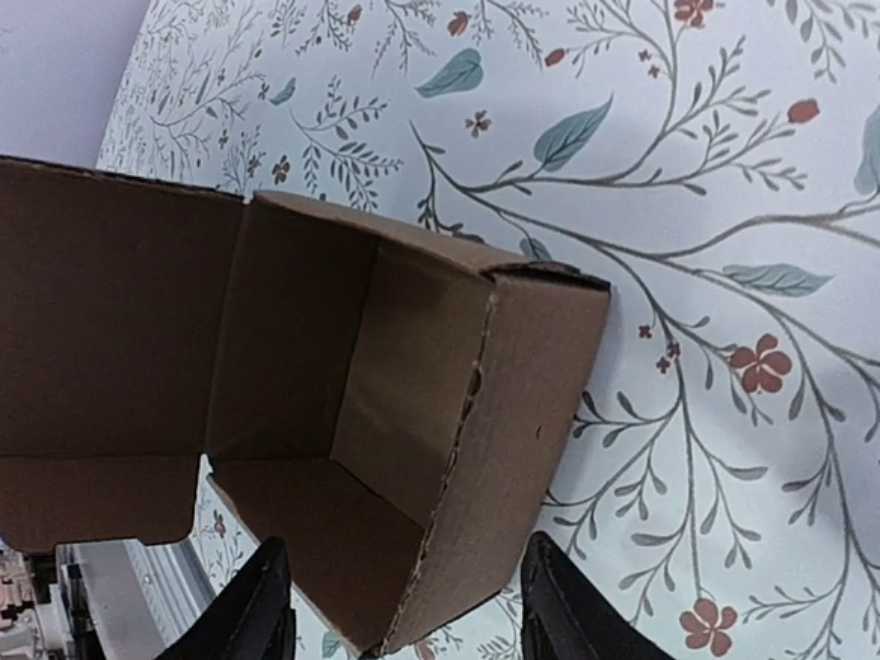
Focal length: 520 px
(1) how much further does the gripper need to advance to be level with the cardboard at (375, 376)
A. 52 mm
B. 75 mm
C. 108 mm
D. 155 mm
Solution: C
(2) Determine whether the cardboard is positioned to the right of the gripper in the frame.
A. Yes
B. No
Solution: B
